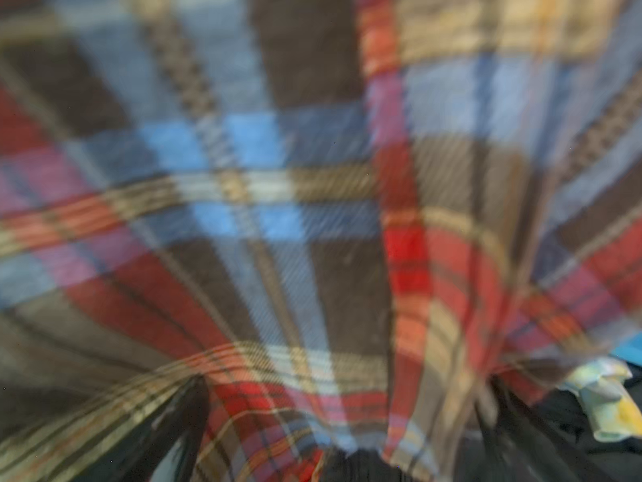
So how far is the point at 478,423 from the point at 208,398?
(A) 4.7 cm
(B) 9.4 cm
B
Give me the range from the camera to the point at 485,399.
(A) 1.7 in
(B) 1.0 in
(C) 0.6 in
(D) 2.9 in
D
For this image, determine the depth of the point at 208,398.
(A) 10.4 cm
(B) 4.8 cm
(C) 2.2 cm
A
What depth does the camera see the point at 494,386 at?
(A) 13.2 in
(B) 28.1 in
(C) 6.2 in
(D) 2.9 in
D
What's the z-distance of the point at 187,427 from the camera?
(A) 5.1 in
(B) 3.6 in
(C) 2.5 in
B
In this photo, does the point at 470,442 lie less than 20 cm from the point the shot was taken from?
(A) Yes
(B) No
A
